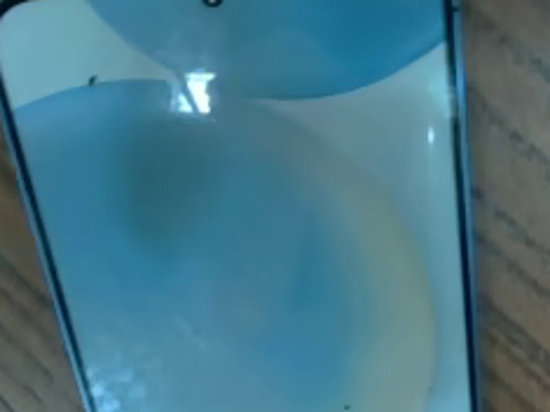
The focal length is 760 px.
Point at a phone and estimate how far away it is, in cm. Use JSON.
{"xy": [230, 87], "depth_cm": 11.9}
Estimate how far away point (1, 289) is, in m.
0.14
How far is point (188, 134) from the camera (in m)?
0.12
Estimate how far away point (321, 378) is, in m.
0.14
